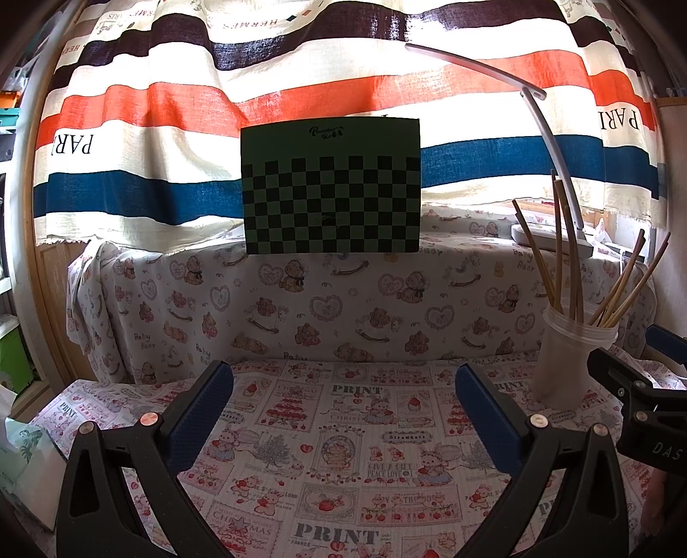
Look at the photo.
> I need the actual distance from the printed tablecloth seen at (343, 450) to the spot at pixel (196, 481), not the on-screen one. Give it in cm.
Roughly 12.8 cm.
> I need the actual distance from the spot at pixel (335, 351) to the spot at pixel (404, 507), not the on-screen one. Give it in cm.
Roughly 20.3 cm.
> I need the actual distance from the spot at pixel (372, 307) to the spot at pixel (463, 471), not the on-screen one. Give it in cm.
Roughly 19.7 cm.
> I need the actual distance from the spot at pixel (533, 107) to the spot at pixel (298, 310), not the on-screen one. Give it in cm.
Roughly 43.3 cm.
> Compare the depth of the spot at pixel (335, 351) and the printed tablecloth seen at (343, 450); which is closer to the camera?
the printed tablecloth seen at (343, 450)
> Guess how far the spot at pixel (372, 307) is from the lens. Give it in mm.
I'd say 295 mm.
